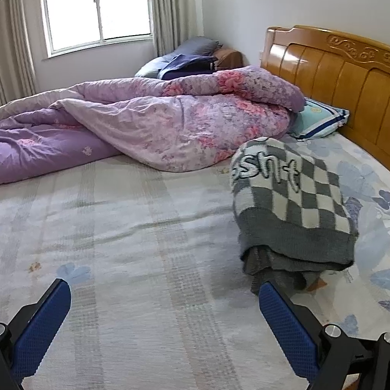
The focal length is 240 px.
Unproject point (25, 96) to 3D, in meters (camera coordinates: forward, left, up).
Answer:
(2.274, 2.118, 1.360)

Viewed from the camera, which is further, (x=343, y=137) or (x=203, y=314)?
(x=343, y=137)

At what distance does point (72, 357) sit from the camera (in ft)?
0.966

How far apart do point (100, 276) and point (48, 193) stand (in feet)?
1.304

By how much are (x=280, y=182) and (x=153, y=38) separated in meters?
2.994

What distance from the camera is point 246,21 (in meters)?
1.835

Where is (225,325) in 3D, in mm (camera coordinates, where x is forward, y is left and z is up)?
(374, -61, -230)

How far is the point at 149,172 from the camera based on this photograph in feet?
2.491

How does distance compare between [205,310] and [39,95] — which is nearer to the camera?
[205,310]

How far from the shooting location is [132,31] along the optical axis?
8.400 ft

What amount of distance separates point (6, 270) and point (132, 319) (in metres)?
0.350

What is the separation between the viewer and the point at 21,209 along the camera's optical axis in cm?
59.3

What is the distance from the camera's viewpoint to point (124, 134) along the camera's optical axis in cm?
79.3

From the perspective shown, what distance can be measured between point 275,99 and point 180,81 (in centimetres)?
42.5

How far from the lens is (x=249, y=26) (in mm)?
1827

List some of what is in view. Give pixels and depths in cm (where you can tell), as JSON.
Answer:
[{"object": "teal-and-blue pillow", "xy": [316, 119], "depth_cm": 105.2}, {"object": "grey-and-white checkered knit sweater", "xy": [293, 211], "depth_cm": 44.5}, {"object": "carved wooden headboard", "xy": [373, 93]}, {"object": "pale floral bed sheet", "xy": [124, 234], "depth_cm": 54.1}]

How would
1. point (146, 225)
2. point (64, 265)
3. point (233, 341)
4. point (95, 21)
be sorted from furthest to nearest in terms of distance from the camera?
point (95, 21)
point (146, 225)
point (64, 265)
point (233, 341)

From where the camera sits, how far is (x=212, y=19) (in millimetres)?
2392
